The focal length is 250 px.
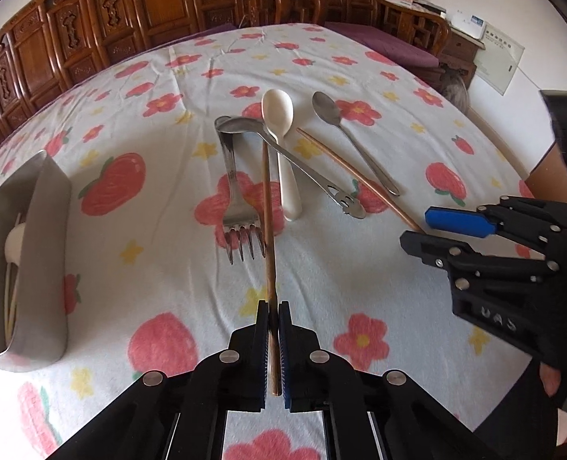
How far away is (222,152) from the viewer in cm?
21.0

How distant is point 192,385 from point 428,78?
1.269 metres

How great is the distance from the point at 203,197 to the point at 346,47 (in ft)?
1.514

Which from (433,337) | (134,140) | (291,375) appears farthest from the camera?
(134,140)

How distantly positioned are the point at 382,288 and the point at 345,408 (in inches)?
4.25

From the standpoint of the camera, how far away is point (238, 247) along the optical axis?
6.38 inches

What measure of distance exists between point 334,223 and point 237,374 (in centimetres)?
12.6

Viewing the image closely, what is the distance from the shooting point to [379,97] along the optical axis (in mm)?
278

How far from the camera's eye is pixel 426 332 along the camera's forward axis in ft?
0.439

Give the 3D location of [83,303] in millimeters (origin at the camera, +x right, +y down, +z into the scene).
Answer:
(-152, 53, 135)

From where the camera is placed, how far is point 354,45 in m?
0.415

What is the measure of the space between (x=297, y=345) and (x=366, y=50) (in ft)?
1.837

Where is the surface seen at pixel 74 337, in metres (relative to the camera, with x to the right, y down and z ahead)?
(-0.156, 0.078, 0.121)

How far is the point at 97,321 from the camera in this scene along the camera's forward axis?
5.11 inches

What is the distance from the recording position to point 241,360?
0.248 ft

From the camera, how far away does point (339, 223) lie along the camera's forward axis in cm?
17.4

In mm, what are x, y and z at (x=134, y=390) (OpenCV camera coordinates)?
(-46, 49, 54)

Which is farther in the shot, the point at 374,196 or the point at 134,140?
the point at 134,140

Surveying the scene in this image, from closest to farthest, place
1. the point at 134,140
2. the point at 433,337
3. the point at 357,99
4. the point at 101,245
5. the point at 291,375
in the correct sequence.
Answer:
the point at 291,375 → the point at 433,337 → the point at 101,245 → the point at 134,140 → the point at 357,99

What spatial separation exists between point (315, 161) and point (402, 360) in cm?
16.7

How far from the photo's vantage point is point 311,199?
184 mm

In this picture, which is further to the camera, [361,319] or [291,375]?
[361,319]

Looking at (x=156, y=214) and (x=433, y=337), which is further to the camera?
(x=156, y=214)
